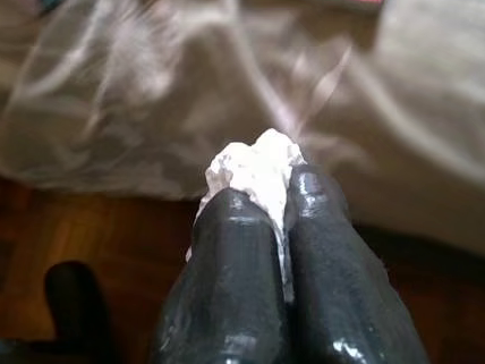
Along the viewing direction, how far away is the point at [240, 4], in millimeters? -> Roughly 290 millimeters.
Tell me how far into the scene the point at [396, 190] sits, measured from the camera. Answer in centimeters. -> Roughly 31.0 centimeters from the viewpoint.
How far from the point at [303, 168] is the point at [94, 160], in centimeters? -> 28.8 centimeters
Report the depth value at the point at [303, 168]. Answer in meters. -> It's 0.094 meters away.
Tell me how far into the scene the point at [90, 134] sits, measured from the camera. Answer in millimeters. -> The point at [90, 134] sits about 319 millimeters away.
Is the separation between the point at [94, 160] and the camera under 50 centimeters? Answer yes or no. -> yes
